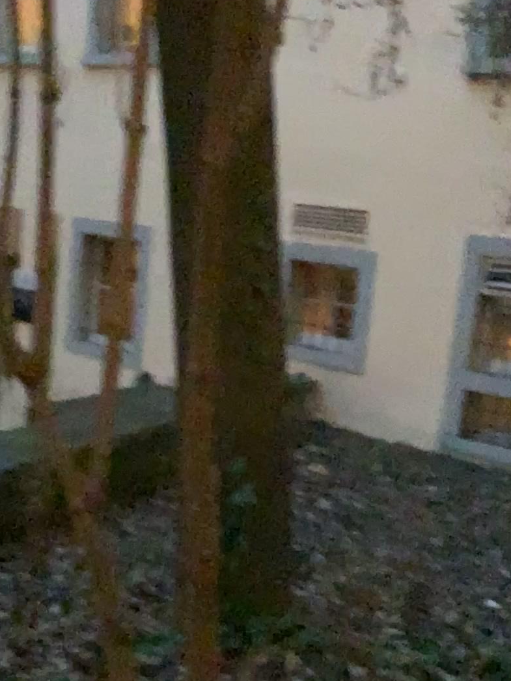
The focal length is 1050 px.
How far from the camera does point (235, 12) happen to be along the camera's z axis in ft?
9.89

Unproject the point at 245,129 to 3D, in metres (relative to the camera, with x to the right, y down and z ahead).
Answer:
(-0.03, -0.61, 3.08)

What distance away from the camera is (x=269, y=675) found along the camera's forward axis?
9.22 feet

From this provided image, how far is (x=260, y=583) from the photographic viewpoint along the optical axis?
9.68 feet

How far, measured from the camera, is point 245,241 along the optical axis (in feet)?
10.1

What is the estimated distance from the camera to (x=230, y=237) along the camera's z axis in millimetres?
3081

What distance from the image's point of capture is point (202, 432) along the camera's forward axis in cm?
187

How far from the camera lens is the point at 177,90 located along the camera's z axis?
299 centimetres

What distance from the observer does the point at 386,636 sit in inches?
129

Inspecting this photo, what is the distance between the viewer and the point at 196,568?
187cm
